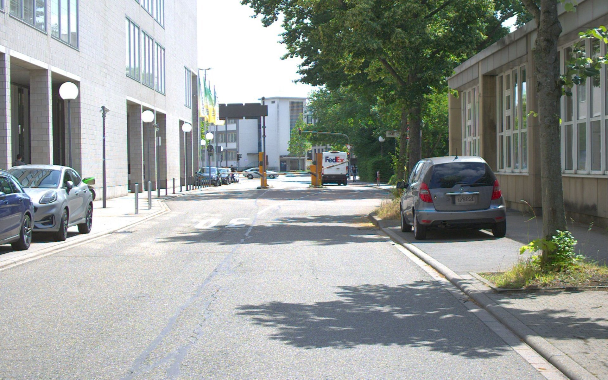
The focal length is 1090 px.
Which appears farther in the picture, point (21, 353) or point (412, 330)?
point (412, 330)

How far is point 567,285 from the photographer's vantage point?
40.2ft

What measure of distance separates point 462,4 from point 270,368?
20.3m

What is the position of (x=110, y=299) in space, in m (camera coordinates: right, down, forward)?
(-2.16, 1.28, 12.30)

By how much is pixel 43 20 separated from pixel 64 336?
89.7ft

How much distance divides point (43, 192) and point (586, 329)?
46.8 feet

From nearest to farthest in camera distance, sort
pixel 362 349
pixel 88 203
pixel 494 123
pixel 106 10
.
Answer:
pixel 362 349
pixel 88 203
pixel 494 123
pixel 106 10

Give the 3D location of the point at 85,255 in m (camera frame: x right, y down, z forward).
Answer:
(-3.71, 1.18, 18.60)

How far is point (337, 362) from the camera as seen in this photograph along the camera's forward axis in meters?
8.39

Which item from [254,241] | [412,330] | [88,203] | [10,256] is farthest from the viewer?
[88,203]

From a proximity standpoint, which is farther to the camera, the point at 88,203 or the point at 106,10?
the point at 106,10

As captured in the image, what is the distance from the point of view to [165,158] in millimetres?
64334

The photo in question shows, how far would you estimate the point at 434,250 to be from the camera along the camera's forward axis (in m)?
18.4

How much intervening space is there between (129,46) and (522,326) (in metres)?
44.0

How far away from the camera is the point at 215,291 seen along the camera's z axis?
1297 centimetres

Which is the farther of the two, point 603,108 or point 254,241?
point 603,108

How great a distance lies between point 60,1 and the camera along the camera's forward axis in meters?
37.6

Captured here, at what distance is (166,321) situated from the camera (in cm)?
1058

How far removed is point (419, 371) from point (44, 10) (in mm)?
29798

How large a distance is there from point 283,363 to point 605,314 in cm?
373

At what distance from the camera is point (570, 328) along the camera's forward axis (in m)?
9.75

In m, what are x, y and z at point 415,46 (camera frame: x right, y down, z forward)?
(2.64, -3.22, 25.13)

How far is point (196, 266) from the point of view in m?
16.2
